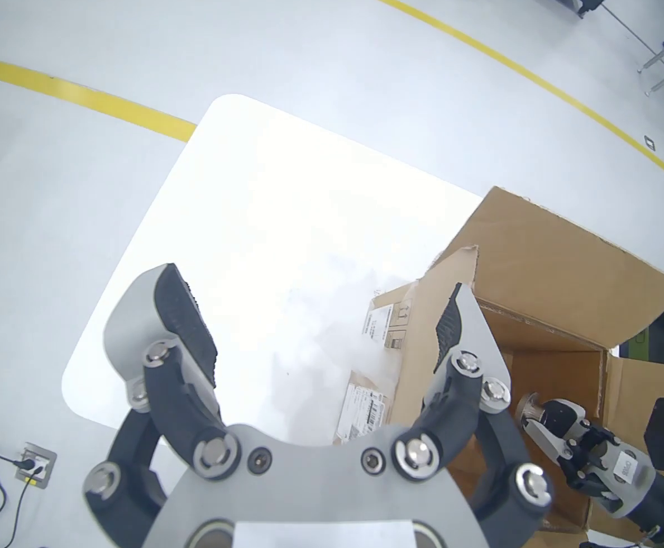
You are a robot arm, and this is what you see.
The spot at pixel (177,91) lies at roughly 111cm from the camera.
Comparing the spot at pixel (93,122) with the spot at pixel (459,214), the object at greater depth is the spot at pixel (93,122).
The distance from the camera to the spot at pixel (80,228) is 89cm.
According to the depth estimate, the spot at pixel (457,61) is 164cm from the camera.
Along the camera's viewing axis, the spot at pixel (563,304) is 32cm out.
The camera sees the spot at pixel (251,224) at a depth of 44cm.
